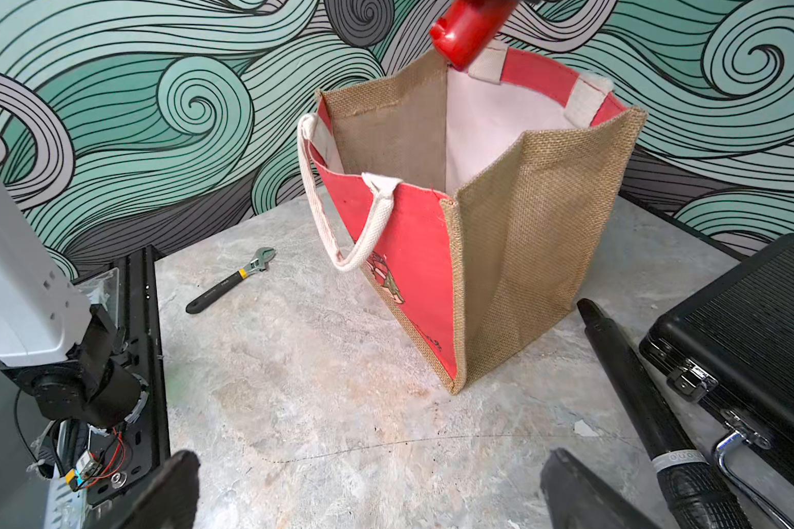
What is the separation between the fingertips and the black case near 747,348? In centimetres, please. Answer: I estimate 40.4 cm.
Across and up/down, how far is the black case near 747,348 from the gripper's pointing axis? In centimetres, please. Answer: Move the gripper 34.2 cm to the right and 10.5 cm down.
